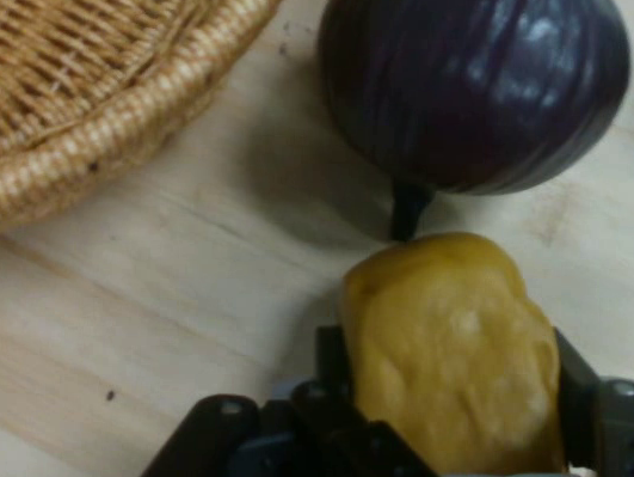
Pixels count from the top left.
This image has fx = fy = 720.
What distance is the yellow pepper near (451,352) from the camera at?
Answer:
Approximately 15.2 cm.
Which one is more in the foreground, the onion near (475,60) or the surface at (1,475)?
Answer:
The onion near (475,60), I think.
What's the camera depth reading for the surface at (595,261)?
Answer:
I'd say 22.8 cm.
